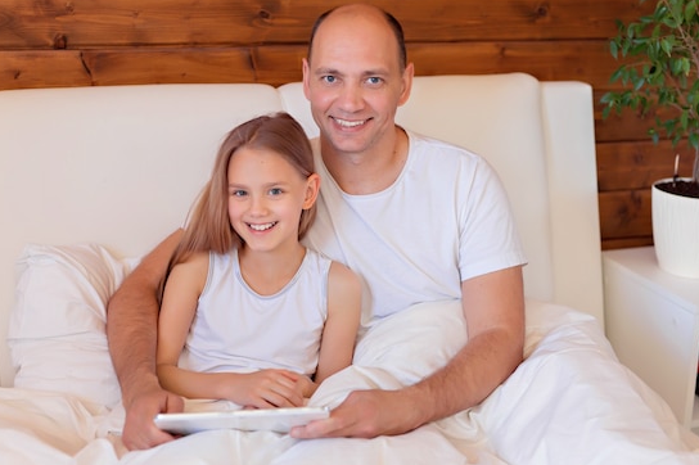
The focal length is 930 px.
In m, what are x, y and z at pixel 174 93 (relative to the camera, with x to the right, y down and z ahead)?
(-0.37, -0.29, 1.94)

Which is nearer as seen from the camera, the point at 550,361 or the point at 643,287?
the point at 550,361

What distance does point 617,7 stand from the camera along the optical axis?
2439 millimetres

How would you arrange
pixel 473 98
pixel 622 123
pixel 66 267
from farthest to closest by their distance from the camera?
pixel 622 123, pixel 473 98, pixel 66 267

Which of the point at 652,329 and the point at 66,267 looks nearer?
the point at 66,267

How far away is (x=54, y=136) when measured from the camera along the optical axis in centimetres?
185

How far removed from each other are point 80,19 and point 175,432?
107 cm

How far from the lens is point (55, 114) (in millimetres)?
1859

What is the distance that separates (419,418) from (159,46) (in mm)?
1134

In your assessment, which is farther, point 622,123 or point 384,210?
point 622,123

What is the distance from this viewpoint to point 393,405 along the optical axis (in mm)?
1501

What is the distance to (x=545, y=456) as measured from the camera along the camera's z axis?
1428 millimetres

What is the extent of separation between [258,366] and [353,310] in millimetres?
205

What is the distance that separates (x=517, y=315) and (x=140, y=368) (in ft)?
2.26

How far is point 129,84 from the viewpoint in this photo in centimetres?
219

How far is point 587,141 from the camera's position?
2.18 metres

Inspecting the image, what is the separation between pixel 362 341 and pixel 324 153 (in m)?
0.38

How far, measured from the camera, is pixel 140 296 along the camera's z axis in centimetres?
173

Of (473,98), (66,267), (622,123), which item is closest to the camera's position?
(66,267)

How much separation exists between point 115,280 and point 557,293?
1.01 meters

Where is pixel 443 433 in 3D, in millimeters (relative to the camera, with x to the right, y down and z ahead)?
(161, 343, 1583)

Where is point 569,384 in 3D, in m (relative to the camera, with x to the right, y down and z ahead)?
(0.35, 0.24, 1.49)

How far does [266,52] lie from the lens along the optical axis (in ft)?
7.35
